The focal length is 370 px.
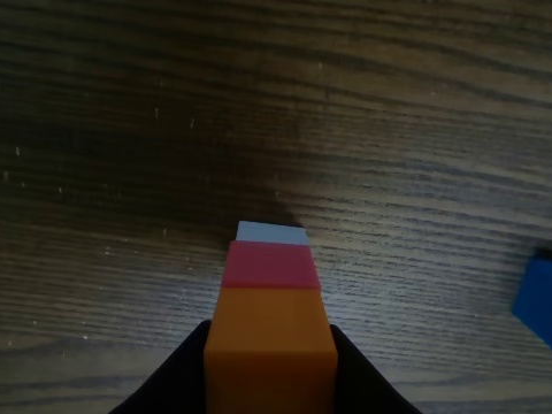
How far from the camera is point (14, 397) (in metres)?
0.163

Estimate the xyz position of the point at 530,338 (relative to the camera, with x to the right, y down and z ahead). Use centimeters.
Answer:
(11.1, 5.8, 16.5)

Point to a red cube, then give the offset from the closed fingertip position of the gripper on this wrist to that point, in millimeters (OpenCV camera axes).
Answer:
(270, 266), offset (1, -19, 9)

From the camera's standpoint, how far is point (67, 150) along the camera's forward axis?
0.441 ft

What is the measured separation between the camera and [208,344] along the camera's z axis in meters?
0.075

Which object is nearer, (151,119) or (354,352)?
(354,352)

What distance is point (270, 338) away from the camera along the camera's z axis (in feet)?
0.255

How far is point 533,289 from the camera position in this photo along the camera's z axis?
0.150 m

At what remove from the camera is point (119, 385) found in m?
0.163

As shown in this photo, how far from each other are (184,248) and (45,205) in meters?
0.056

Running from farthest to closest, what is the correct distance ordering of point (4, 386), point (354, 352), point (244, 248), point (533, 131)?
1. point (4, 386)
2. point (533, 131)
3. point (244, 248)
4. point (354, 352)

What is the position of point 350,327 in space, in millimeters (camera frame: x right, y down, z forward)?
(32, 51, 160)

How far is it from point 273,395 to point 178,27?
11.6 centimetres

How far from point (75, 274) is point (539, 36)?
0.194m

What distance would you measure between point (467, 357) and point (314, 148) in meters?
0.116

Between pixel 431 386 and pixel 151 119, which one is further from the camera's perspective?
pixel 431 386

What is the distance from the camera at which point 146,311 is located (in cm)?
15.4

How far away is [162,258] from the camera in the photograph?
14.8 cm

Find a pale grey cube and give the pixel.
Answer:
(273, 234)

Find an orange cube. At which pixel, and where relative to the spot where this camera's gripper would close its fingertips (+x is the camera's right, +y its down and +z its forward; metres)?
(270, 328), offset (0.002, -0.010, -0.016)
